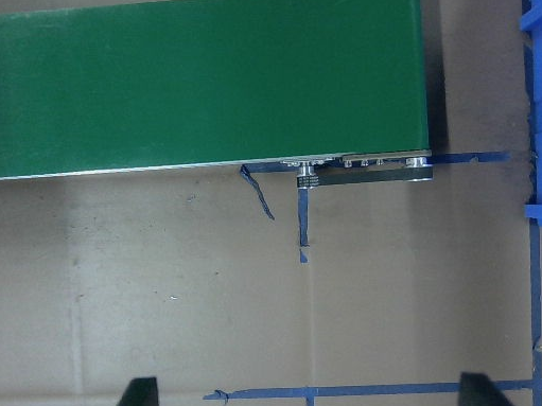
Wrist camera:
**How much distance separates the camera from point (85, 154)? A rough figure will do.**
45 cm

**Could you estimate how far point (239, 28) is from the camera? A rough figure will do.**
44 cm

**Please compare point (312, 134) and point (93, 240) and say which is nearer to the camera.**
point (312, 134)

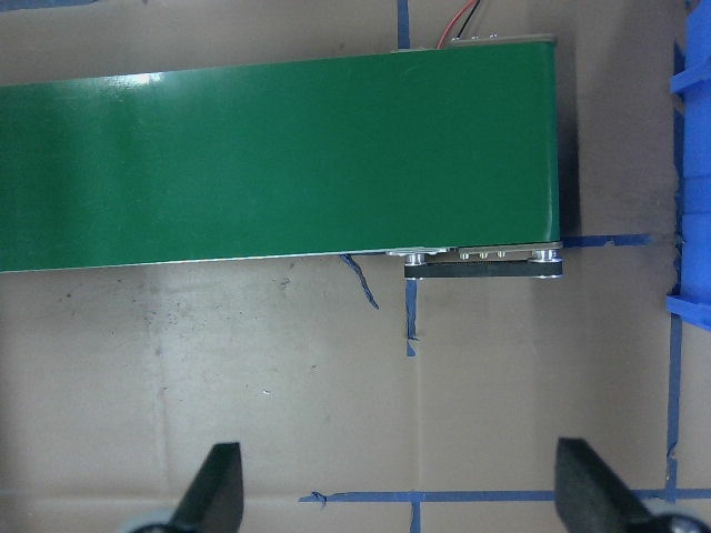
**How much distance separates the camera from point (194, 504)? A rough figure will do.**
11 cm

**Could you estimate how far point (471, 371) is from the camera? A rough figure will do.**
48 cm

